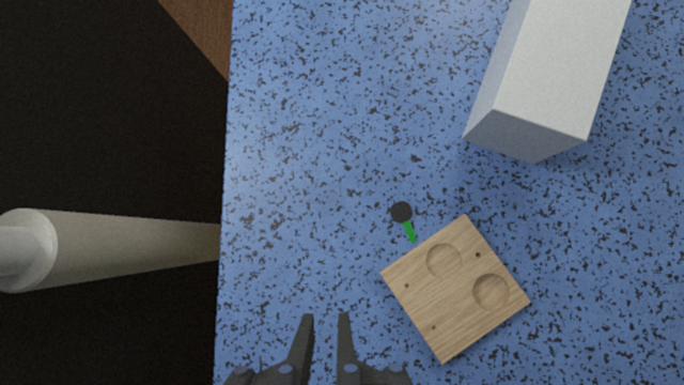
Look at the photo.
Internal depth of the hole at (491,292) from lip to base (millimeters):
8
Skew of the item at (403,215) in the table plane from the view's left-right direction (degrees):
69
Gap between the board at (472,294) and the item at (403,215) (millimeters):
5
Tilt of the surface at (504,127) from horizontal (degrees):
90
